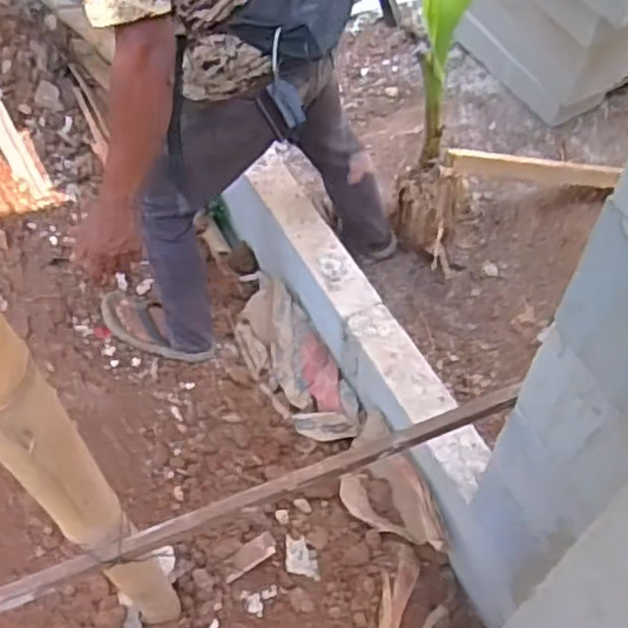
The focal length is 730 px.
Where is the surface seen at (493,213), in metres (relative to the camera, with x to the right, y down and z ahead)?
(0.460, -0.258, 1.864)

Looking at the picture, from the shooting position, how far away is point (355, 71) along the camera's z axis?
7.484 ft

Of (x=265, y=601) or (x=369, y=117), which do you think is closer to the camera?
(x=265, y=601)

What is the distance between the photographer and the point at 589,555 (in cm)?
72.1

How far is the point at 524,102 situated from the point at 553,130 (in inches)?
5.53

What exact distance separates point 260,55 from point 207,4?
103 mm

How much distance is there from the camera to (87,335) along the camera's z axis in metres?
1.576

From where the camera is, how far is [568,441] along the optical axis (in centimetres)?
83.0

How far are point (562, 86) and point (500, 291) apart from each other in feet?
1.874

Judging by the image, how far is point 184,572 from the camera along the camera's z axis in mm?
1326

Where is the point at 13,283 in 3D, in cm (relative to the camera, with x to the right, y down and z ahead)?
(-61.4, -6.2, 151.6)

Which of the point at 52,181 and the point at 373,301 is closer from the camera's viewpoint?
the point at 373,301

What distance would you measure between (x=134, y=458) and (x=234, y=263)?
0.639m

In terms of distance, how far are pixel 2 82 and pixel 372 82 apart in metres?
1.037

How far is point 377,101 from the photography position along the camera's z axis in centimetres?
220.9

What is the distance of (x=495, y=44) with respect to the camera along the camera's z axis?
2.028 m

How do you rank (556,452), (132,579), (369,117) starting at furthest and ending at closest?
(369,117)
(132,579)
(556,452)

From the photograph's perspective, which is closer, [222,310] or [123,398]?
[123,398]

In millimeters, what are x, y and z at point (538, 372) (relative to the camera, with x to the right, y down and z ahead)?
(268, 70, 863)

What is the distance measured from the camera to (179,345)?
1.596 m

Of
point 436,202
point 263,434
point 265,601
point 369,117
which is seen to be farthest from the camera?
point 369,117

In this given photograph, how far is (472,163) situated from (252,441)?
0.895 m

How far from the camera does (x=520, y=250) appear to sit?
1.805 meters
